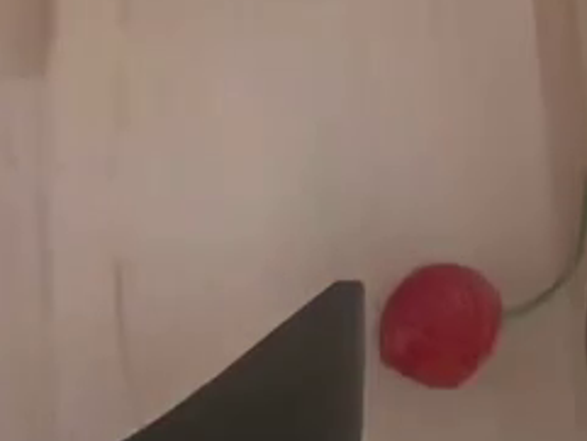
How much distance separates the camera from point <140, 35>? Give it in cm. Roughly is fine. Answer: Point <140, 35> appears at a camera distance of 18 cm.
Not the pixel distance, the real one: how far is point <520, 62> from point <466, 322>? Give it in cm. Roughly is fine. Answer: The distance separating point <520, 62> and point <466, 322> is roughly 6 cm.
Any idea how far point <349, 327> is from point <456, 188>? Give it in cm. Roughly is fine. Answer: The estimated distance from point <456, 188> to point <349, 327> is 9 cm.
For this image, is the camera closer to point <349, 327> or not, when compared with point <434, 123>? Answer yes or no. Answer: yes
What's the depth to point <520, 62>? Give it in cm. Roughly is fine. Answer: Judging by eye, point <520, 62> is 18 cm from the camera.
